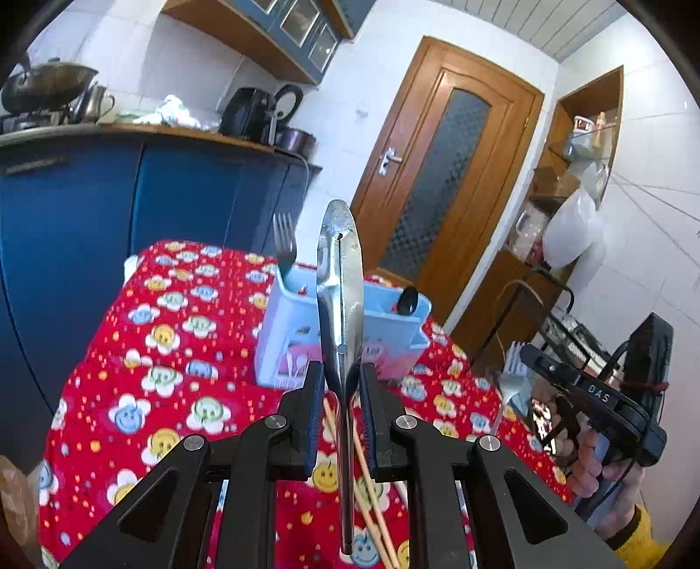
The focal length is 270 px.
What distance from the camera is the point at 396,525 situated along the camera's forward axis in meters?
0.161

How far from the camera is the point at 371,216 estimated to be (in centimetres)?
157.3

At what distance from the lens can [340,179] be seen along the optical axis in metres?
1.550

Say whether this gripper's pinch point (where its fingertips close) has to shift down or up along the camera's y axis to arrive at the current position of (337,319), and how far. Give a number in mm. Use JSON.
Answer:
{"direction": "up", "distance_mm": 26}

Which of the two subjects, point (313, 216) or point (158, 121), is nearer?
point (158, 121)

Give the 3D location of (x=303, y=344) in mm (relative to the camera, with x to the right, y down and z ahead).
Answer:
(-37, 40, 242)

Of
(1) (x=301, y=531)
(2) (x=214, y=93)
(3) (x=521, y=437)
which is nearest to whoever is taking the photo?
(1) (x=301, y=531)

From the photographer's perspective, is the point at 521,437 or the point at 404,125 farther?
the point at 404,125

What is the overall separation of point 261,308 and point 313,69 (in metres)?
1.562

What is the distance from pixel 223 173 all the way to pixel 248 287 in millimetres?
601

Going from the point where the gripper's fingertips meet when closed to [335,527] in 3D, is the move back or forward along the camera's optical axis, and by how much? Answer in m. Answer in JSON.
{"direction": "forward", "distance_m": 0.020}

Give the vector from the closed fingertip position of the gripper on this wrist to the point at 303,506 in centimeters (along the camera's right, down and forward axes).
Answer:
(-3.1, 12.3, 3.1)

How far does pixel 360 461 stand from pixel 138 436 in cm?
19.3

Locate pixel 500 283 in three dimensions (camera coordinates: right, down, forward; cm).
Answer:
(82.1, -8.5, 125.0)

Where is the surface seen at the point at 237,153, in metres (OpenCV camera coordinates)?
(-0.367, -0.502, 0.780)

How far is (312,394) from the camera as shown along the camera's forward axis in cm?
9.7

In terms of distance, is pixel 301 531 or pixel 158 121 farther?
pixel 158 121

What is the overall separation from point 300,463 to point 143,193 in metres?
0.721

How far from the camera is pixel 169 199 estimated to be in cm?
60.2

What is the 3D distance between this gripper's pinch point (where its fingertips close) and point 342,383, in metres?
0.018

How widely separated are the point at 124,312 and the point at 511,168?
6.007 ft

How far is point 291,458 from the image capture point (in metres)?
0.068

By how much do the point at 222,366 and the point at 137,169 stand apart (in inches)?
21.45

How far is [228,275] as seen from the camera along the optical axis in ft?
1.357

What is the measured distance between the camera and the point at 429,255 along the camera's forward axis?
5.248 feet

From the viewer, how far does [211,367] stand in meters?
0.260

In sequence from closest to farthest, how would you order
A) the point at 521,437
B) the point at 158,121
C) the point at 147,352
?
the point at 147,352
the point at 521,437
the point at 158,121
